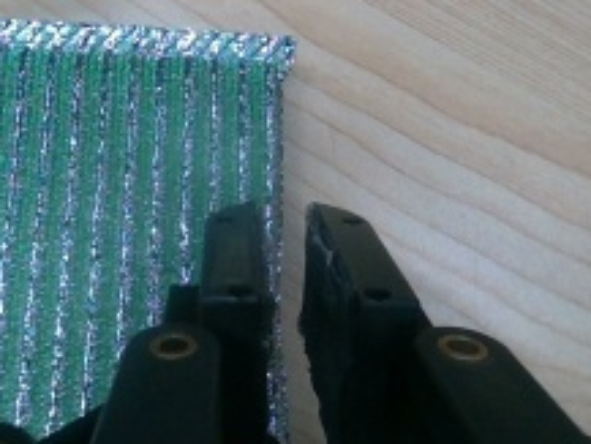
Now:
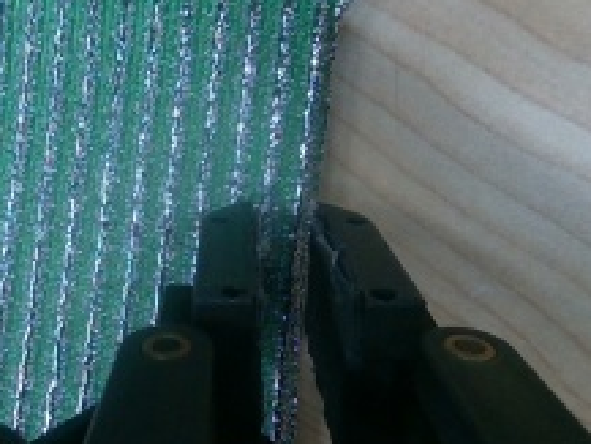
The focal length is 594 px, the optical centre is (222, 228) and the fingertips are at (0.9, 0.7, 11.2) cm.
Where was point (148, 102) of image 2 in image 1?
[130, 149]
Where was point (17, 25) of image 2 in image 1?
[9, 91]
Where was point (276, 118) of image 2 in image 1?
[243, 156]
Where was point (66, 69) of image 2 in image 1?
[55, 125]
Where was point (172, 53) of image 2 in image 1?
[149, 108]
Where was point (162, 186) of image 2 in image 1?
[148, 219]
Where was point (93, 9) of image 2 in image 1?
[77, 76]
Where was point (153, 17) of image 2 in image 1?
[130, 82]
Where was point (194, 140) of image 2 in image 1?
[173, 178]
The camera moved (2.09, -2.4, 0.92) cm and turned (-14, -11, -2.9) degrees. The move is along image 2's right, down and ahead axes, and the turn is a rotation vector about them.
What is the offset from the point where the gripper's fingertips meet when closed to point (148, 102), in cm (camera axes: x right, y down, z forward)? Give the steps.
In image 1: (130, 149)
Lens distortion: small
Corrected for the turn = (130, 149) rotated by (14, 11, 2.9) degrees = (251, -7)
Parallax in y = -7 - 102 = -109 px
Pixels from centre = -7 - 228 = -235 px
Depth = (focal length * move down - pixels from centre * move ahead) / parallax = (594 * (-2.4) - (-235) * 0.92) / (-109) = (-1425.6 - (-216.2)) / (-109) = -1209.4 / (-109) = 11.1 cm
Right of the camera = (x - centre x) * depth / focal length = (148 - 222) * 11.1 / 594 = -1.4 cm
Down from the camera = (y - centre y) * depth / focal length = (102 - 228) * 11.1 / 594 = -2.4 cm
Offset = (right, down, depth) - fingertips = (-1.4, -2.4, 11.1) - (0.9, 0.7, 11.2) = (-2.3, -3.1, -0.1) cm
If I closed now, would that point be between the fingertips? no
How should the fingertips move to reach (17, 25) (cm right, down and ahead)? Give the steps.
In image 1: (9, 91)
Lens distortion: small
Corrected for the turn = (9, 91) rotated by (14, 11, 2.9) degrees = (129, -72)
Parallax in x = 129 - 17 = 112 px
Pixels from centre = 129 - 222 = -93 px
Depth = (focal length * move right - pixels from centre * move ahead) / parallax = (594 * 2.09 - (-93) * 0.92) / 112 = (1241.46 - (-85.56)) / 112 = 1327.02 / 112 = 11.8 cm
Right of the camera = (x - centre x) * depth / focal length = (17 - 222) * 11.8 / 594 = -4.1 cm
Down from the camera = (y - centre y) * depth / focal length = (25 - 228) * 11.8 / 594 = -4.0 cm
Offset = (right, down, depth) - fingertips = (-4.1, -4.0, 11.8) - (0.9, 0.7, 11.2) = (-5.0, -4.7, 0.6) cm
If I closed now, would that point be between the fingertips? no
